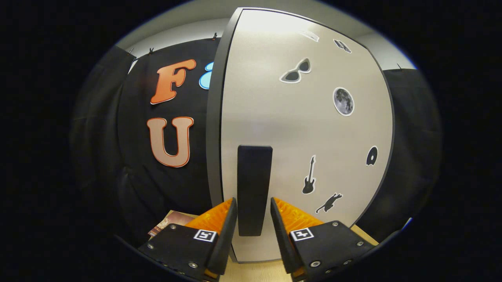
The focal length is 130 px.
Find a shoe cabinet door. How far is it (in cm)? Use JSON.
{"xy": [313, 133], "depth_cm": 13.3}
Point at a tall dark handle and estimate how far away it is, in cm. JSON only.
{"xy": [254, 187], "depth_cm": 11.5}
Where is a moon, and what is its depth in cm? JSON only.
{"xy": [343, 101], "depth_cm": 12.8}
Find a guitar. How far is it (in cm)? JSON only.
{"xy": [308, 179], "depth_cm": 14.6}
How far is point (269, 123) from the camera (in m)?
0.126
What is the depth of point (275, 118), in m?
0.126
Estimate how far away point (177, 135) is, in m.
0.508
